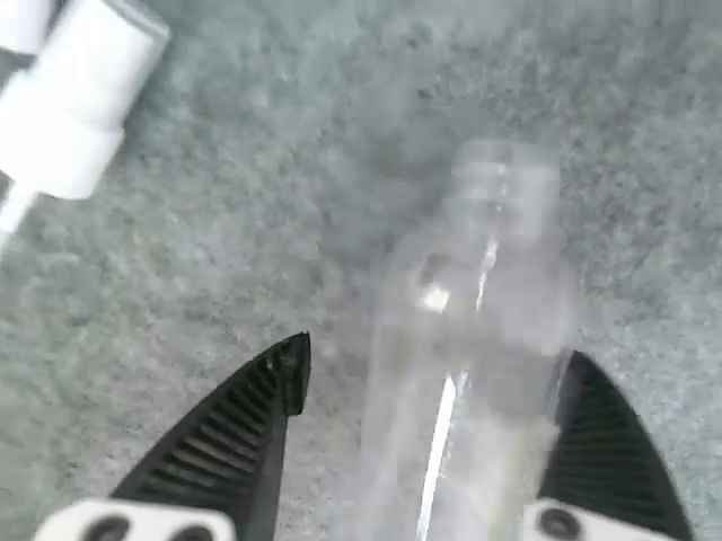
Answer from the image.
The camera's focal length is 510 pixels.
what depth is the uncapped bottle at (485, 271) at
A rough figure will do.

Maybe 13 centimetres.

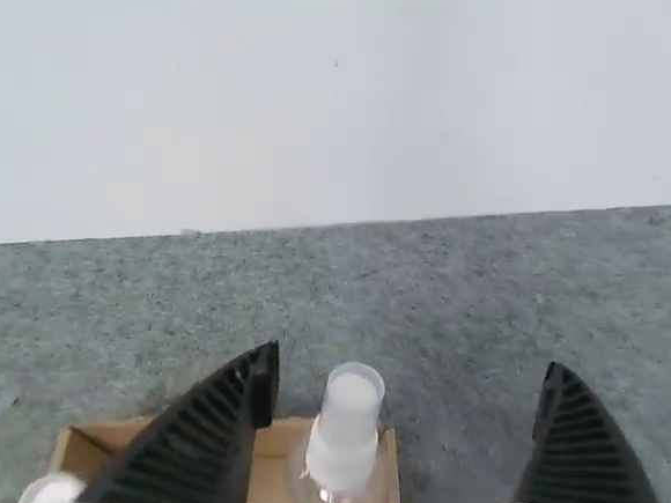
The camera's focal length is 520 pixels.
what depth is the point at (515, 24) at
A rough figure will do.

Maybe 38 centimetres.

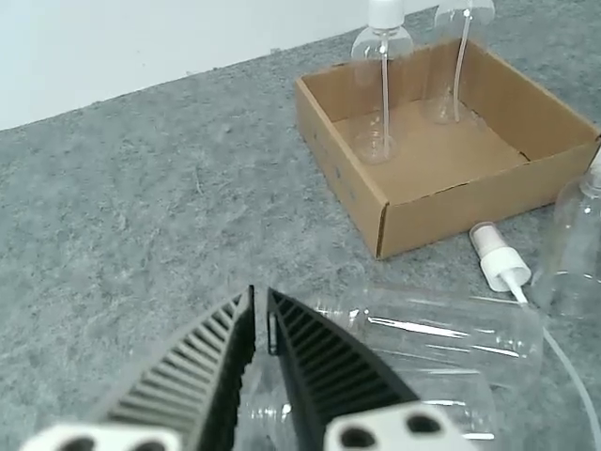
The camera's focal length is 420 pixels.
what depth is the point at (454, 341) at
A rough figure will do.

Maybe 28 centimetres.

